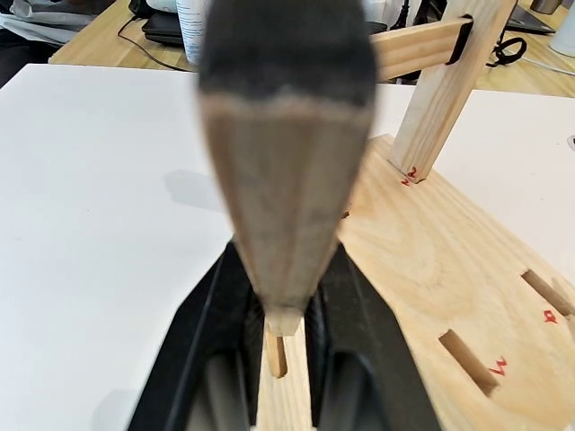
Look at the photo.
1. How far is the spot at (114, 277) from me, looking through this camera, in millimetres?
213 millimetres
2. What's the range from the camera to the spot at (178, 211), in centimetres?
25.3 centimetres
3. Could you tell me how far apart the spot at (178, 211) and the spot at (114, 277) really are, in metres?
0.075 metres
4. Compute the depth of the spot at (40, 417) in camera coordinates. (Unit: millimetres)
158 millimetres
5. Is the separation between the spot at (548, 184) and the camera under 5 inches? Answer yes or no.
no
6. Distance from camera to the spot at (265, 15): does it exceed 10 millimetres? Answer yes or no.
yes
